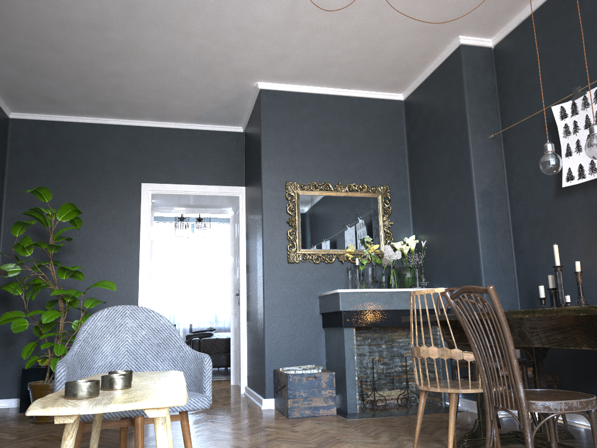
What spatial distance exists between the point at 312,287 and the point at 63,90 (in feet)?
10.1

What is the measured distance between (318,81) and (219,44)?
110 centimetres

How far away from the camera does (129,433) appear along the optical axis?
3545 mm

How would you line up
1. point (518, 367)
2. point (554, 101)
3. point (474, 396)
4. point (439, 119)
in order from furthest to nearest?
1. point (439, 119)
2. point (474, 396)
3. point (554, 101)
4. point (518, 367)

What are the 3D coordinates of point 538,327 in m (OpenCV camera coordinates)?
(1.07, 0.43, 2.31)

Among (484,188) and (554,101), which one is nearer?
(554,101)

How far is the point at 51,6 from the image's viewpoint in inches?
146

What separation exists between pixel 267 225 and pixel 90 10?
7.26ft

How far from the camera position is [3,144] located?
209 inches

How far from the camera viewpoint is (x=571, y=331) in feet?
6.95

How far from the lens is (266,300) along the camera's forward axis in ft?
15.2

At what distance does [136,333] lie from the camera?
2477 millimetres

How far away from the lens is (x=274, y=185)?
191 inches

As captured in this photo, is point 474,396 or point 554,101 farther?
point 474,396

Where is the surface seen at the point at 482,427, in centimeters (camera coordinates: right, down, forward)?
(103, 109, 289)

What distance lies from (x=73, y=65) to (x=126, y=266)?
206 cm

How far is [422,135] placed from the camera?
493 cm

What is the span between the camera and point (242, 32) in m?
4.12

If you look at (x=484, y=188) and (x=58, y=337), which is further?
(x=58, y=337)

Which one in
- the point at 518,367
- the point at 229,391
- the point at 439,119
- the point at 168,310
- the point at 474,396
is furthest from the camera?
the point at 168,310

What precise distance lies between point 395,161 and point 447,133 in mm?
792

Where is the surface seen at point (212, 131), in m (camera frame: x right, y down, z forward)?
(-0.99, -1.16, 5.98)

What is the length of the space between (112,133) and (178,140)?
28.2 inches
